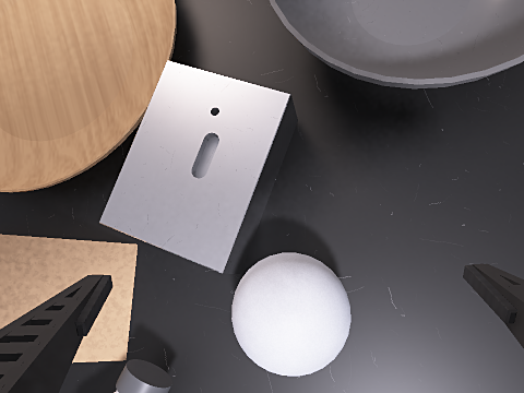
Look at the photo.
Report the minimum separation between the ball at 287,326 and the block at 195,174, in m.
0.01
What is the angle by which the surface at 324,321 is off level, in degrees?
37
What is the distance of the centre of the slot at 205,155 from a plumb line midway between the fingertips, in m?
0.10
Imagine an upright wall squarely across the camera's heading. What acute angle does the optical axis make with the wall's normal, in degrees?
75
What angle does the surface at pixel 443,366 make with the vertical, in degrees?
90
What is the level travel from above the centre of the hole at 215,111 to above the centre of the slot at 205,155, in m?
0.03
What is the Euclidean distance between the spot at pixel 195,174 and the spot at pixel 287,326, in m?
0.11
